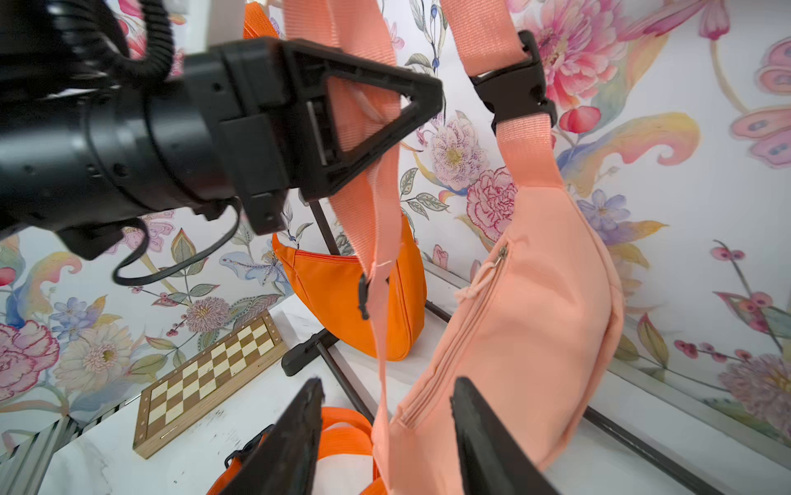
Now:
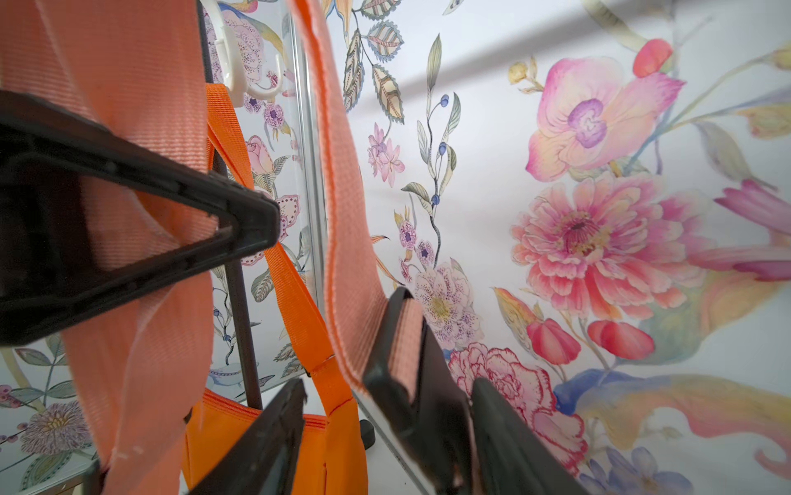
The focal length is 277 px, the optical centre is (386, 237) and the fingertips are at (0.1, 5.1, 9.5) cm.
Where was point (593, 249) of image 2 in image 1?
[557, 56]
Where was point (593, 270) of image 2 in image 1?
[558, 74]
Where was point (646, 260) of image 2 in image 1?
[592, 50]
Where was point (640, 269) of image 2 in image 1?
[589, 59]
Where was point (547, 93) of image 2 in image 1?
out of view
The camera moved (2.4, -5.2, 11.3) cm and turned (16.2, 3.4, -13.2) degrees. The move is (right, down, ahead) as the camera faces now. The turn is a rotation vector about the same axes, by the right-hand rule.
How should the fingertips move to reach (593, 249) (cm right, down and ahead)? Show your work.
In image 1: (557, 56)
Lens distortion: small, but non-square pixels can throw off triangulation
Depth ~ 21.0 cm
Right of the camera ~ 15.8 cm
Down from the camera ~ 0.8 cm
Offset = (right, down, depth) - fingertips = (15.8, 0.8, 21.0) - (0.1, 5.1, 9.5) = (15.7, -4.3, 11.5) cm
If I closed now, would that point be between the fingertips? no
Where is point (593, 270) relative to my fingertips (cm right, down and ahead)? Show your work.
In image 1: (558, 74)
Lens distortion: small, but non-square pixels can throw off triangulation
Depth ~ 21.2 cm
Right of the camera = (x - centre x) * depth / focal length = (593 - 386) * 21.2 / 277 = 15.8 cm
Down from the camera = (y - centre y) * depth / focal length = (270 - 237) * 21.2 / 277 = 2.5 cm
Offset = (right, down, depth) - fingertips = (15.8, 2.5, 21.2) - (0.1, 5.1, 9.5) = (15.7, -2.6, 11.7) cm
If I closed now, would that point be between the fingertips? no
